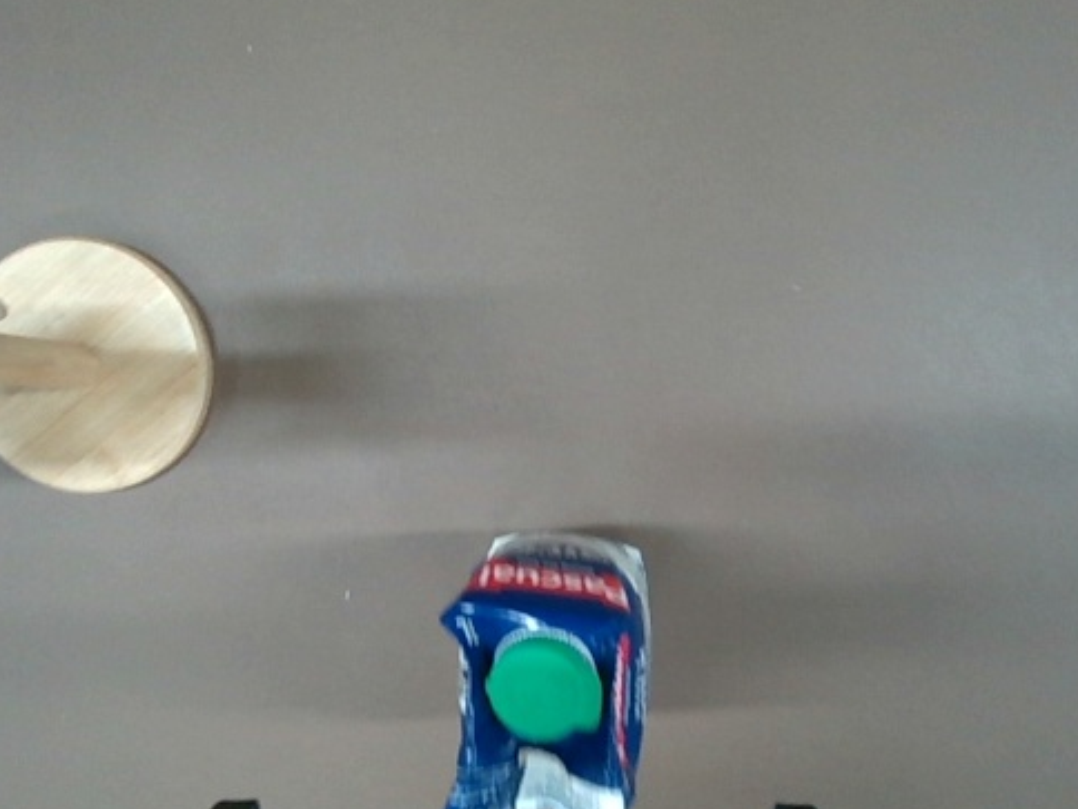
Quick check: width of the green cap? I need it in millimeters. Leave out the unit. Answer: 33
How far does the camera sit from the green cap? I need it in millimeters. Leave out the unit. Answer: 260
